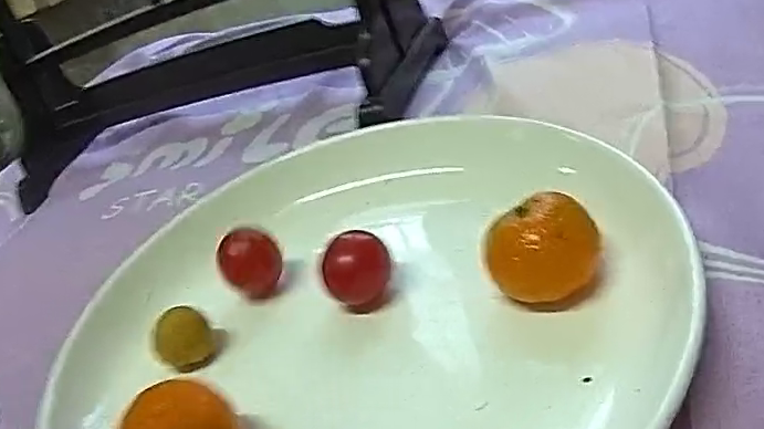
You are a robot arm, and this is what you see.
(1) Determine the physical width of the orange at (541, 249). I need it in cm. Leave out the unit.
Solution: 4.2
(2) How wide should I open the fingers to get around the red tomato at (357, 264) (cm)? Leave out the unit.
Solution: 2.9
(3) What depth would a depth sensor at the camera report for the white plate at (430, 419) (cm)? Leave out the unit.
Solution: 22.9
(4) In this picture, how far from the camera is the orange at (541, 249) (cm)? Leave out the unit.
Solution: 23.6
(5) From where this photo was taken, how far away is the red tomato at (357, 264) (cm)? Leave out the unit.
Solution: 26.4
